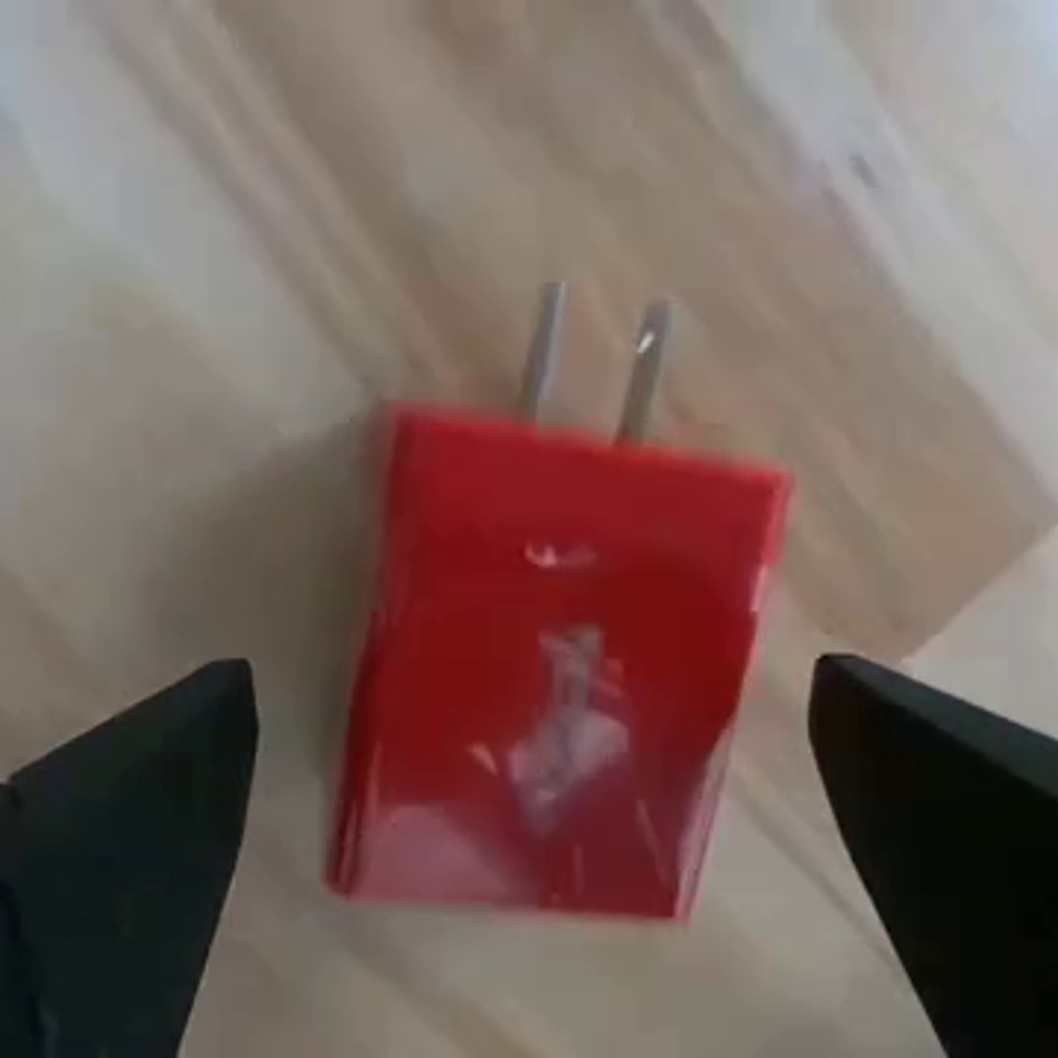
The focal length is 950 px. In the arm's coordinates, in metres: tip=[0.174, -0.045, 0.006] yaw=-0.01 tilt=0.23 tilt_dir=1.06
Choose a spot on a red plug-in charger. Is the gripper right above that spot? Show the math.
Red plug-in charger: pixel (559, 692)
Where the gripper would land: (554, 691)
Offset right in the picture ≈ 0.000 m
Offset up in the picture ≈ 0.001 m
Picture right, in the arm's axes = (cos(yaw), sin(yaw)) = (cos(-0.01), sin(-0.01)) = (1.000, -0.010)
Picture up, in the arm's axes = (-sin(yaw), cos(yaw)) = (0.010, 1.000)
Move = offset right × picture right + offset up × picture up = 0.000 × (1.000, -0.010) + 0.001 × (0.010, 1.000) = (0.000, 0.001) m
New position = tip + move = (0.174, -0.045) + (0.000, 0.001) = (0.174, -0.044) m
Distance to move = √(0.000² + 0.001²) = 0.001 m
Lined up (within 0.02 m)? 0.001 < 0.02, so yes
